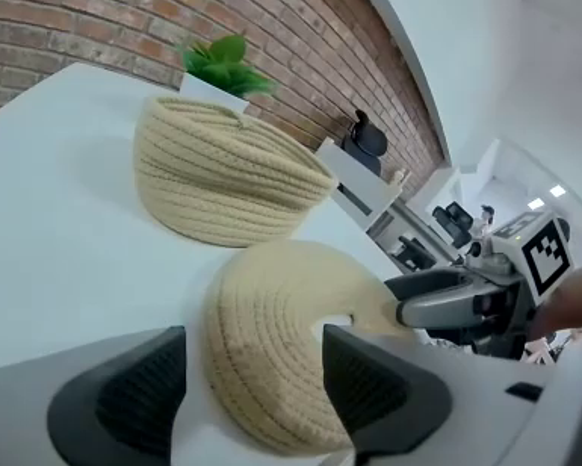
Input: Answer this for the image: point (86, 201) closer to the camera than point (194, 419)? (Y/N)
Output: N.
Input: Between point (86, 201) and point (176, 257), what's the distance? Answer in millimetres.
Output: 86 mm.
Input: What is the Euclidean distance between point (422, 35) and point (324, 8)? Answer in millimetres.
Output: 525 mm.
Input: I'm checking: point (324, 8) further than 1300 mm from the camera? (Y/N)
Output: N.
